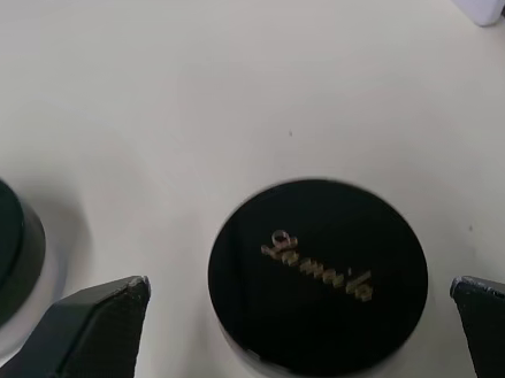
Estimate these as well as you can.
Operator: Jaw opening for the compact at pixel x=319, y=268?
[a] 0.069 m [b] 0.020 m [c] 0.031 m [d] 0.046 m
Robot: d
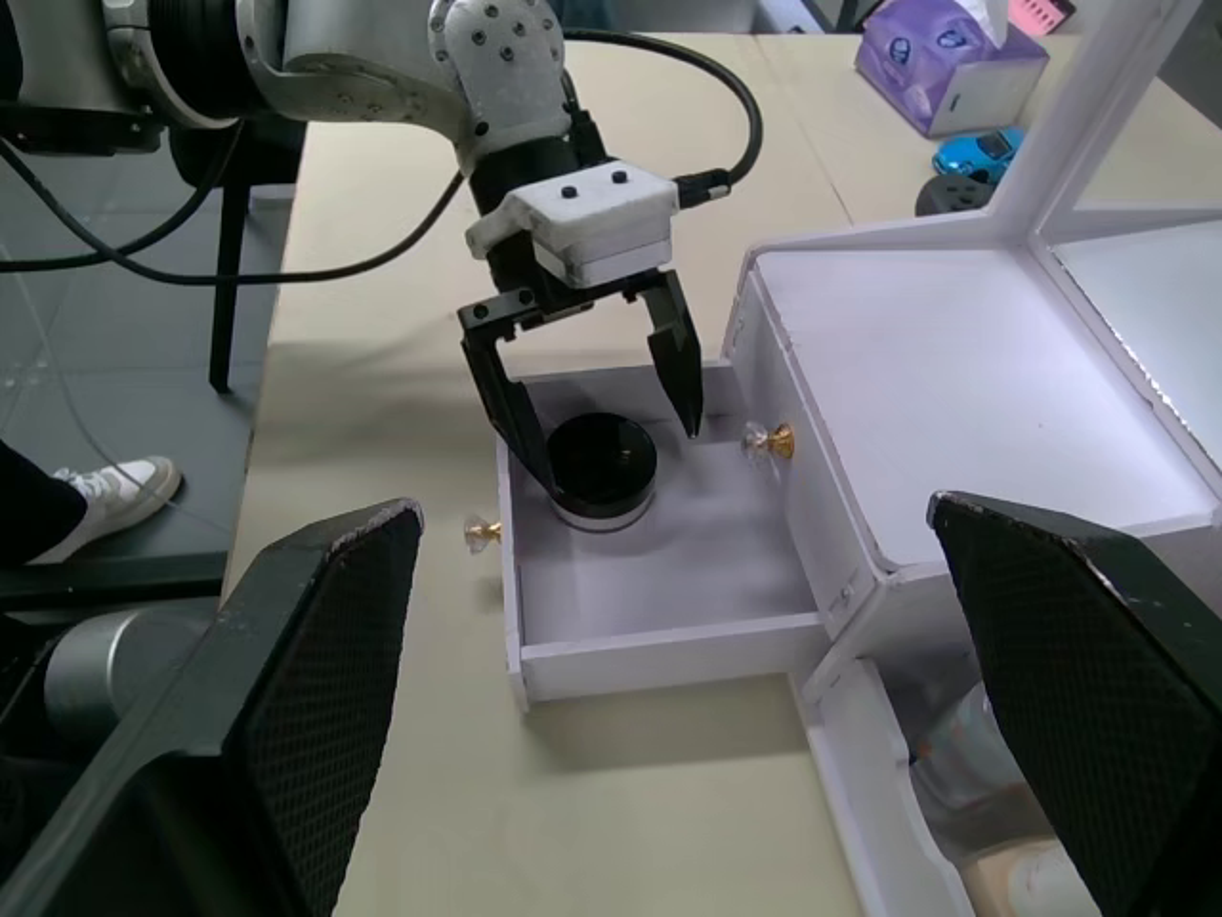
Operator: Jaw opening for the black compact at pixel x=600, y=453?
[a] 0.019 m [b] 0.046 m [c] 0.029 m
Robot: b
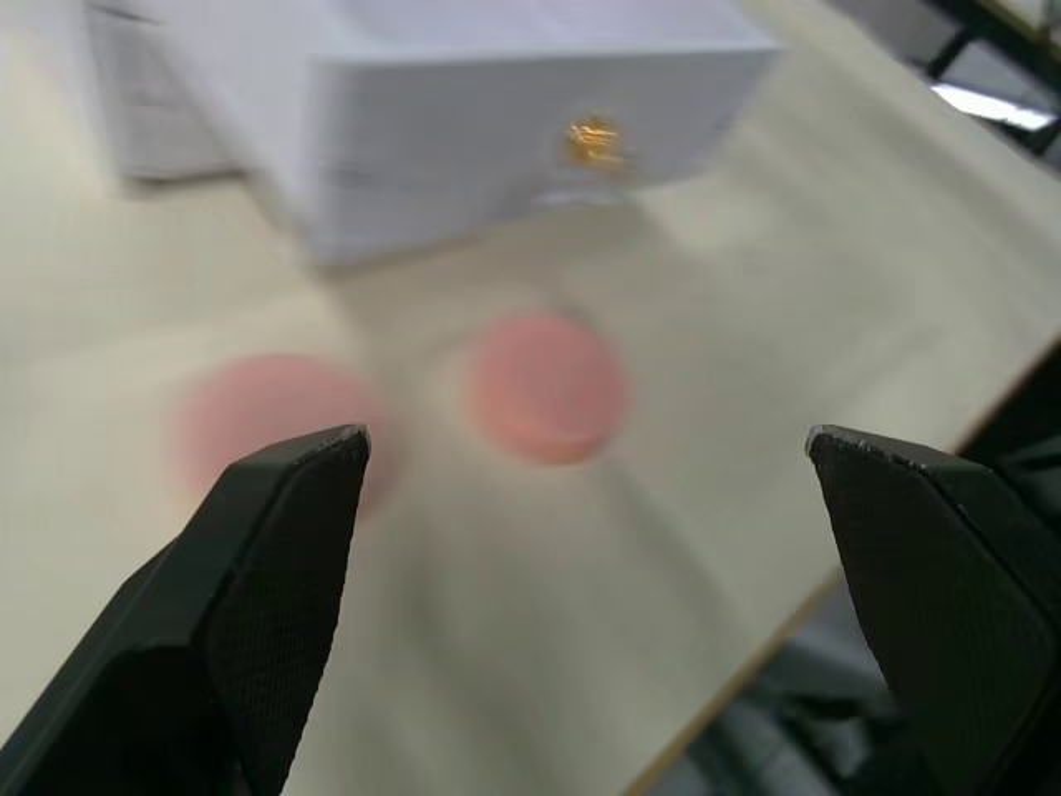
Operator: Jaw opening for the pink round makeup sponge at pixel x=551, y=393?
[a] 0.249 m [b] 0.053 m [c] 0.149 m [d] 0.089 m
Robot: b
